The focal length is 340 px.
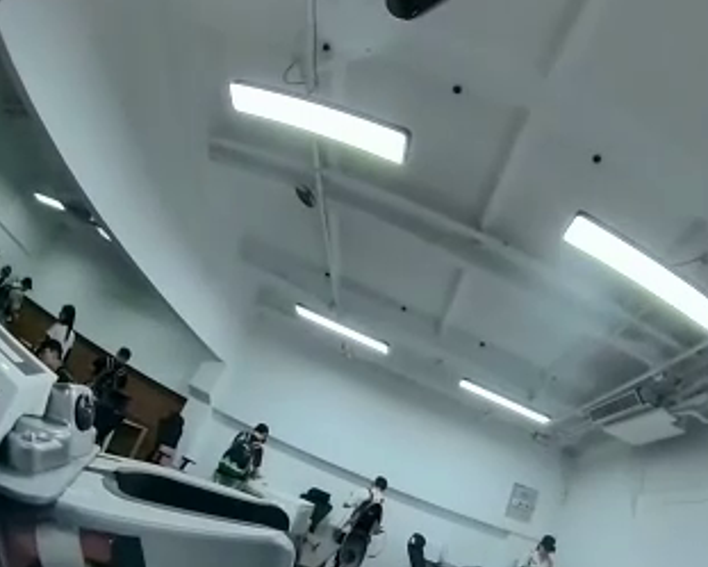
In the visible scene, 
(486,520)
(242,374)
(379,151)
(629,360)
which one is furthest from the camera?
(242,374)

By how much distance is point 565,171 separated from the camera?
7.245ft

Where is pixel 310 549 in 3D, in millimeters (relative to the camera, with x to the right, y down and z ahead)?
(-419, 1659, 1911)

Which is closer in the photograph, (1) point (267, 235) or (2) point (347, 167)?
(2) point (347, 167)

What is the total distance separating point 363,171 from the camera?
10.747 ft

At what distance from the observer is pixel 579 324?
102.31 inches

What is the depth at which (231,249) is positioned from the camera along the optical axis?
15.482 feet

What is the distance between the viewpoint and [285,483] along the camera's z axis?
439.7 centimetres

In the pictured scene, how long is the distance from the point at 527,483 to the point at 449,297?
3081mm

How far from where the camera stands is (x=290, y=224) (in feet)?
13.764

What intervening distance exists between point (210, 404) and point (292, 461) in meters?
1.495

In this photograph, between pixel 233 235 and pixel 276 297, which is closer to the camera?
pixel 233 235

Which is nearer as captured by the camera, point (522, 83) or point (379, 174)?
point (522, 83)

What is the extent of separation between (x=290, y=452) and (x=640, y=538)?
457.7 centimetres

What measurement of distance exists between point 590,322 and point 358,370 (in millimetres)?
3456

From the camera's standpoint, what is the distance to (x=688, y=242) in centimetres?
183.2

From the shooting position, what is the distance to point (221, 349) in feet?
16.905

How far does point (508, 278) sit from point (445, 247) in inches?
23.58

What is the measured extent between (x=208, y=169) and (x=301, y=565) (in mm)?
3667

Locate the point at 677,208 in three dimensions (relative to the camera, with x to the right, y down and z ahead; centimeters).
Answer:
(209.9, -72.2, 178.8)

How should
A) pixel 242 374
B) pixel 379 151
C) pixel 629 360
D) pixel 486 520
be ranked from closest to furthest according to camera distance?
pixel 379 151, pixel 629 360, pixel 486 520, pixel 242 374

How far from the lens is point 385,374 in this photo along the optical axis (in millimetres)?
5109

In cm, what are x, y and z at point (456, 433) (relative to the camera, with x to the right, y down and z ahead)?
(139.0, 213.4, 452.3)
